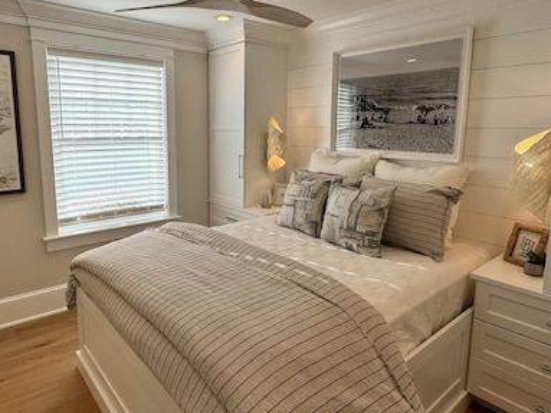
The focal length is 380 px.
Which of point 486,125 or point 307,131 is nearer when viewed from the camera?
point 486,125

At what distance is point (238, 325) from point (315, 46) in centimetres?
260

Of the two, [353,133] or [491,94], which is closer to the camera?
[491,94]

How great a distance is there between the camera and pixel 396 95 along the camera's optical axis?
2.71 m

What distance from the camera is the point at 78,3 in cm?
242

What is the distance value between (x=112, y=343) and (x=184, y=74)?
94.0 inches

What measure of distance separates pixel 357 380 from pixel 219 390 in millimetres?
444

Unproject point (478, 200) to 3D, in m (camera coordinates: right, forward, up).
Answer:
(1.24, 2.49, 0.05)

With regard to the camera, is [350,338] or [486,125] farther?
[486,125]

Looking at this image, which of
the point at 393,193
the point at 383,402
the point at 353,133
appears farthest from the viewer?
the point at 353,133

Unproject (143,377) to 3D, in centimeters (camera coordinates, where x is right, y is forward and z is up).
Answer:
(-56, 157, -70)

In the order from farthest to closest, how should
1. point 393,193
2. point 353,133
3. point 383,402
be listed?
point 353,133 > point 393,193 > point 383,402

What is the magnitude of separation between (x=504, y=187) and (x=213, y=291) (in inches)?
73.3

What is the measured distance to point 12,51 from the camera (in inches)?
92.3

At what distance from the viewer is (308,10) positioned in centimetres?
268

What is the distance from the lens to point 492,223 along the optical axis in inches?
96.6

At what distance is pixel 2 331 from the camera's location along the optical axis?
257cm

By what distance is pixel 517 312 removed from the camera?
1.97m

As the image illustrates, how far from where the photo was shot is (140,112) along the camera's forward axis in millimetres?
3102

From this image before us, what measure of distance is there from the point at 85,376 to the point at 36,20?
2340 mm

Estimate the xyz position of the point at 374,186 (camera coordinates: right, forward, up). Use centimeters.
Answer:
(59, 238, 14)

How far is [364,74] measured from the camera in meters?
2.86

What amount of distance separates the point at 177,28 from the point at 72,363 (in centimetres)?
267
